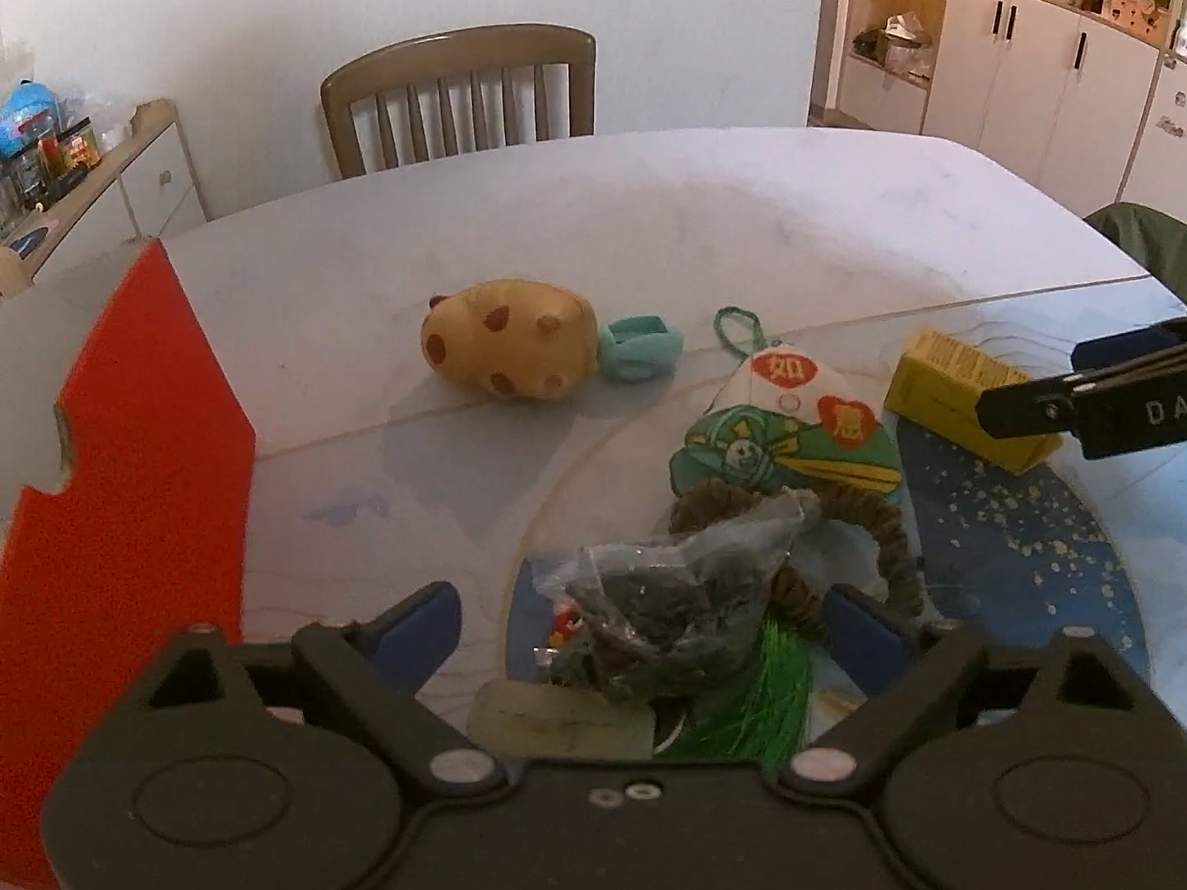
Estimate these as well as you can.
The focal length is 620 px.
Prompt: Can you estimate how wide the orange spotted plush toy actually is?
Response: Roughly 0.047m.

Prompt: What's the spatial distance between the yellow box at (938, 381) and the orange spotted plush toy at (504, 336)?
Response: It comes to 0.174m.

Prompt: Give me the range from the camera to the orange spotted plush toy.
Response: About 0.225m from the camera.

